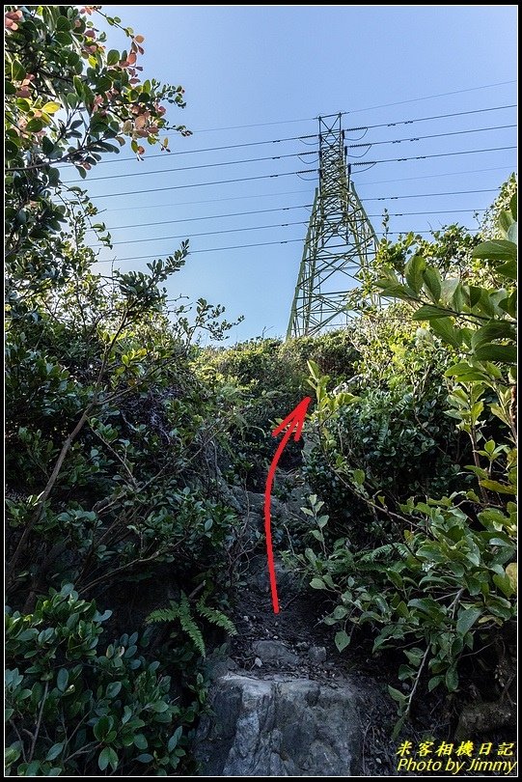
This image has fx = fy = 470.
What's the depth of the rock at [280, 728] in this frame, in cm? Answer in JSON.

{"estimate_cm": 167.8}

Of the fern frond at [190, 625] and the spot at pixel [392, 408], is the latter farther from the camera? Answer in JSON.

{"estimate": true}

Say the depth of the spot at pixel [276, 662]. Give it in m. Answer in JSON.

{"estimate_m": 1.986}

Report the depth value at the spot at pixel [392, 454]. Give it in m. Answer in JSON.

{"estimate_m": 2.237}

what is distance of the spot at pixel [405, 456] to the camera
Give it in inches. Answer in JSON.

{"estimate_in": 88.1}

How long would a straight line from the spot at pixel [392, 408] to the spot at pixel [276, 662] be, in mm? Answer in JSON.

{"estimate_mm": 1266}

